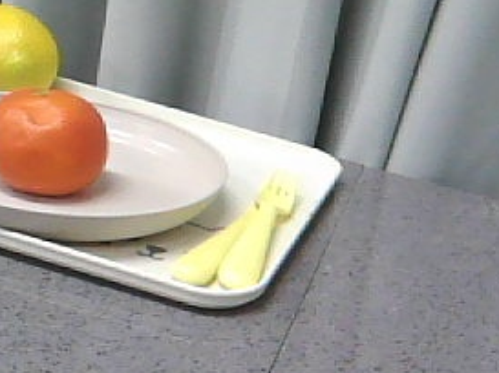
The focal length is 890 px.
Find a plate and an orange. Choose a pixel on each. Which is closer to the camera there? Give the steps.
Plate: at (165, 176), depth: about 58.8 cm
Orange: at (42, 136), depth: about 49.6 cm
Depths: 49.6 < 58.8
Answer: orange
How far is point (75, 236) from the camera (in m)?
0.475
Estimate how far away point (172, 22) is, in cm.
70.8
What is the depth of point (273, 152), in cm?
68.4
